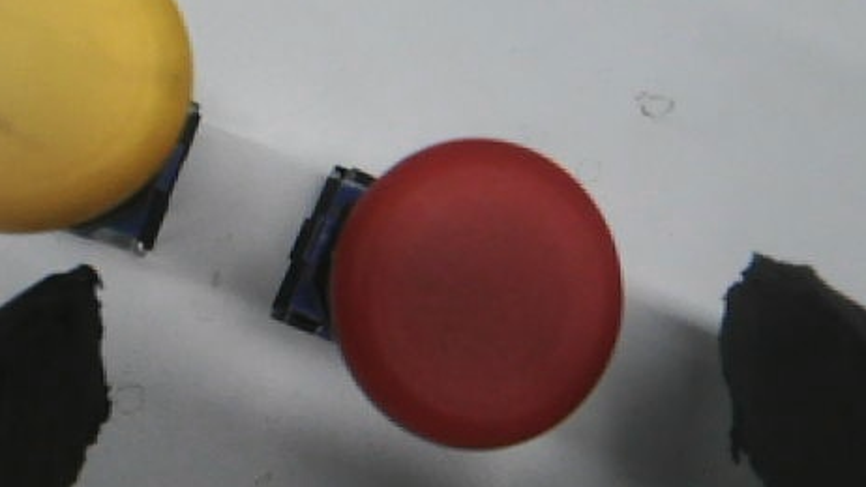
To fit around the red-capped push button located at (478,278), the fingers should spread 3.8 centimeters.
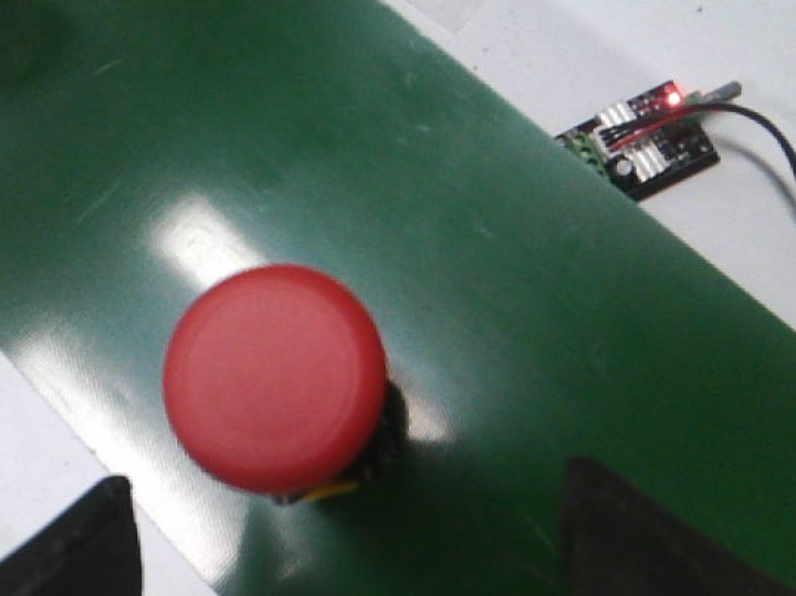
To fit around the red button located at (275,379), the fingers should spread 3.6 centimeters.
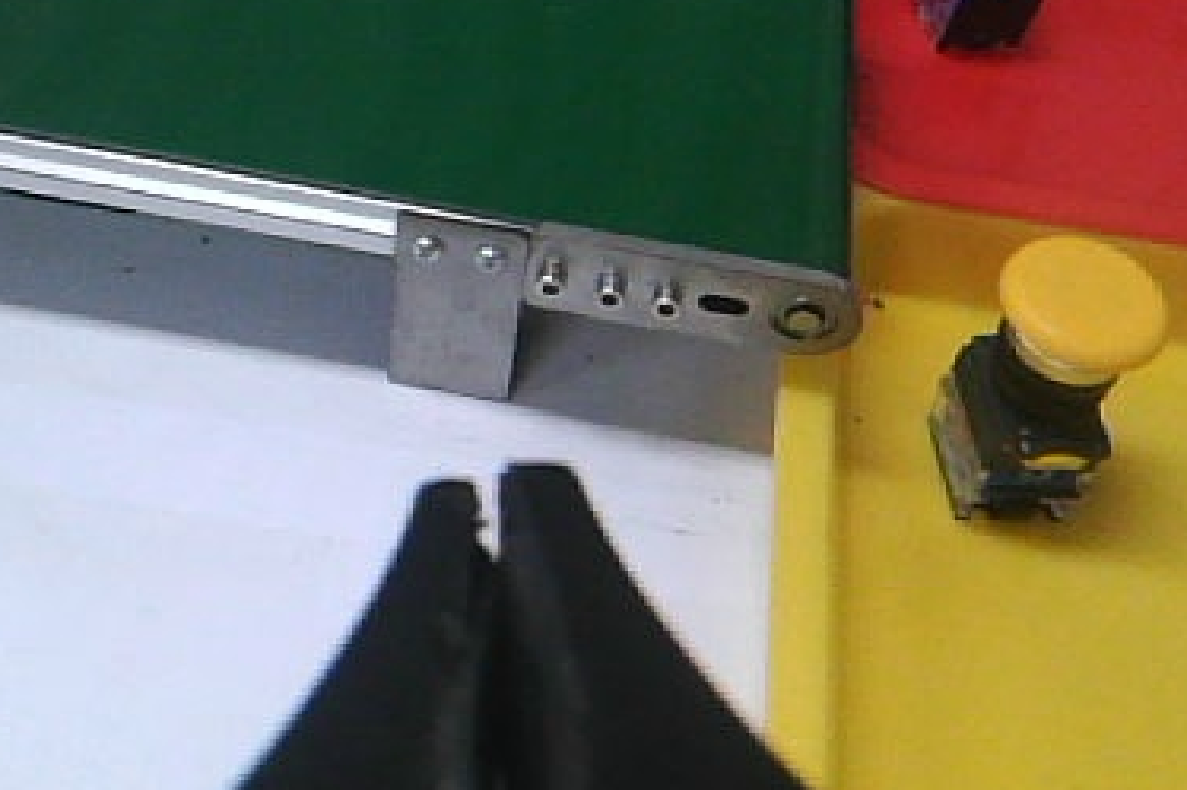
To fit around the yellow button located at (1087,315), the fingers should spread 3.6 centimeters.
